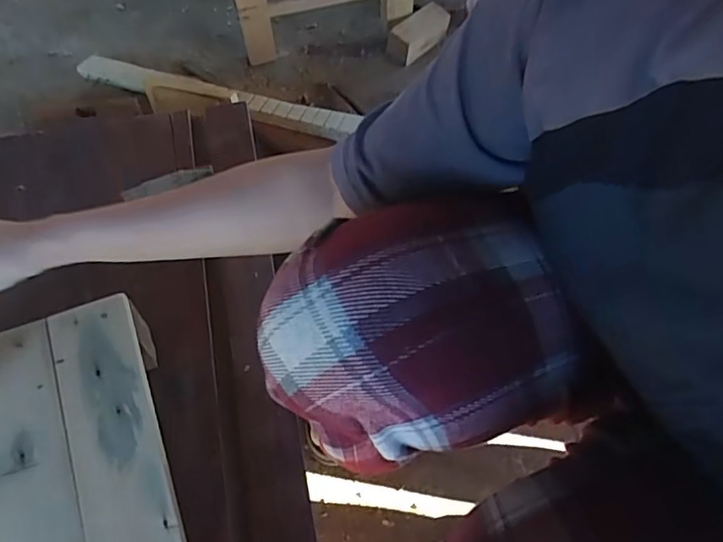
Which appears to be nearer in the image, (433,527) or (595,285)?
(595,285)

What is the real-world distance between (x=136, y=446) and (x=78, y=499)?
0.177 ft

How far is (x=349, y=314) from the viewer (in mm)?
257

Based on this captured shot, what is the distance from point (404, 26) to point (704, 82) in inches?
33.57

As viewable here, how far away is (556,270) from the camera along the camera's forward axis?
1.090ft

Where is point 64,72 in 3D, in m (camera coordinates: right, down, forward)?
(-0.535, -0.358, 0.987)

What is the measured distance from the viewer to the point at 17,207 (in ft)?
2.17

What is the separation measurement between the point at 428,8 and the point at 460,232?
85.4 cm

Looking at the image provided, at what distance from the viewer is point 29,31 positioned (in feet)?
3.38

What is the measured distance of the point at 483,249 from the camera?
302 mm

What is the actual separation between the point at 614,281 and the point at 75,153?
0.62 m

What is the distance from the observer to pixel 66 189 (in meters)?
0.68

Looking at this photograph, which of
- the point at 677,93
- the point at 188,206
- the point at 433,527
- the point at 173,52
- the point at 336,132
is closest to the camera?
the point at 677,93

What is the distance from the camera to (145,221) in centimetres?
43.3

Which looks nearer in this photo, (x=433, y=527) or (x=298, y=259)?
(x=298, y=259)

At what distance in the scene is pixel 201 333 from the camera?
55.7 cm

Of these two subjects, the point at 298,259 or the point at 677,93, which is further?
the point at 298,259

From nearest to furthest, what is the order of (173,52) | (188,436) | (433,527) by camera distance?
(188,436) < (433,527) < (173,52)

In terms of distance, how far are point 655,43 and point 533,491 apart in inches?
8.72

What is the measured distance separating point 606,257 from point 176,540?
14.11 inches

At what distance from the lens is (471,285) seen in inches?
11.12

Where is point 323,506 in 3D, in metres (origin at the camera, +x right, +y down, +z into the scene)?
(-0.046, 0.282, 0.662)

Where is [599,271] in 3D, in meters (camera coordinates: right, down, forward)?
(0.132, 0.000, 0.310)
